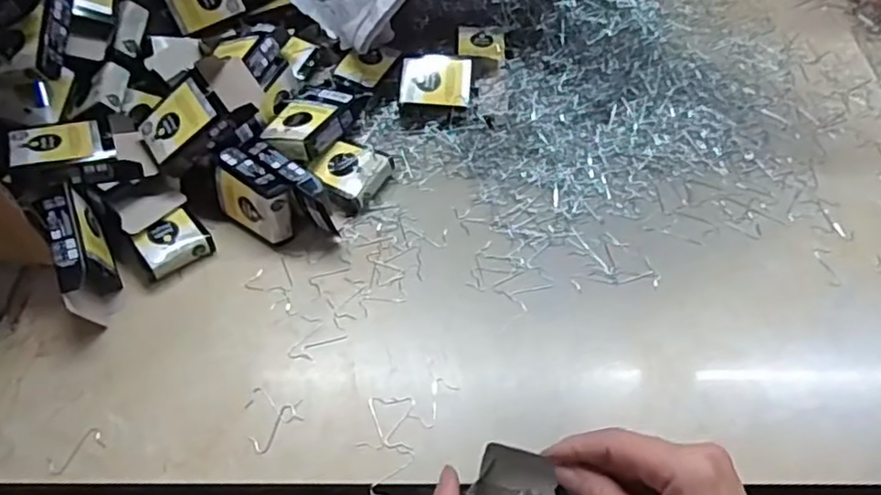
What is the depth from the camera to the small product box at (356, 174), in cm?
55.4
